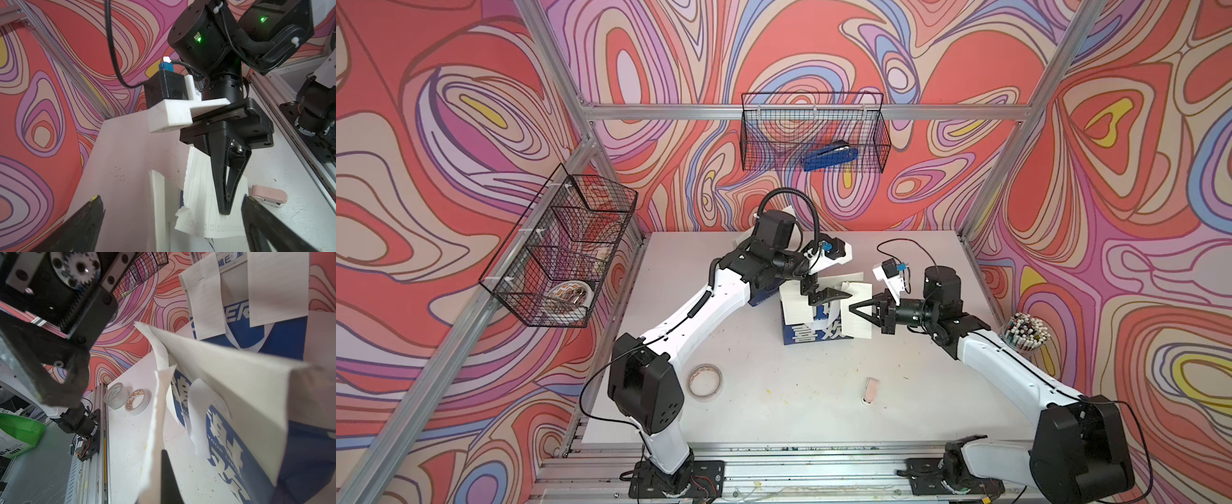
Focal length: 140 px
### Looking down the gripper's axis, how far ahead of the tips is the white receipt near [206, 207] (cm)? Number only.
2.3

### Which way should the end effector shift to line up with the pink stapler near [268, 196], left or right?
right

### I'm aiming for the white receipt near [206, 207]: left or right from here?
right

### In the wrist cam view, is the white receipt near [206, 207] up or down from where the gripper points, and by how much (cm)?
down: 3.8

### Compute the distance along the gripper's forward axis from the finger tips to the pink stapler near [268, 196]. I need it in cm. Number only.
14.6

